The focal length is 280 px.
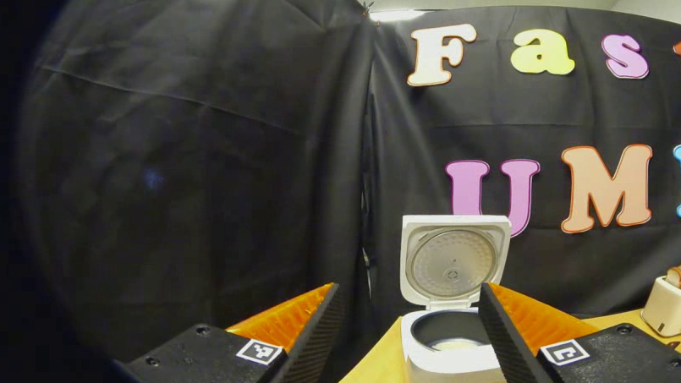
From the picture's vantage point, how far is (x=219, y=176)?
1.559 ft

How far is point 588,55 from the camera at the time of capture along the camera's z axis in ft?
1.708

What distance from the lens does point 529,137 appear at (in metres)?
0.676

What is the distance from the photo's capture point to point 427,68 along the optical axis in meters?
0.903

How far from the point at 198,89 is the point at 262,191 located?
27.8cm

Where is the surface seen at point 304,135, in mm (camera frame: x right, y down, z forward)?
(-99, -165, 707)

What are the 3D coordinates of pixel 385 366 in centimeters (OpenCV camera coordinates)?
(6.2, 44.0, 47.6)

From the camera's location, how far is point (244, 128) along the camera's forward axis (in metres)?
0.517

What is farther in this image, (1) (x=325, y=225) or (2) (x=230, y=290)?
(1) (x=325, y=225)

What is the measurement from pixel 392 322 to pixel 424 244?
615 mm

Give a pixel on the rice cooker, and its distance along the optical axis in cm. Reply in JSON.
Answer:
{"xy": [453, 357], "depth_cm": 28.8}

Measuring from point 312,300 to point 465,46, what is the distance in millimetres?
1077

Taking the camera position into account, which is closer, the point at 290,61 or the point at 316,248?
the point at 290,61

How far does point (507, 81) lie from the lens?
718 millimetres

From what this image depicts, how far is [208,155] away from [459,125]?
0.772 meters

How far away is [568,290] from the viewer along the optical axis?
58.6 cm

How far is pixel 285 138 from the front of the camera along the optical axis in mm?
638

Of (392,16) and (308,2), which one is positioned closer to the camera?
(308,2)
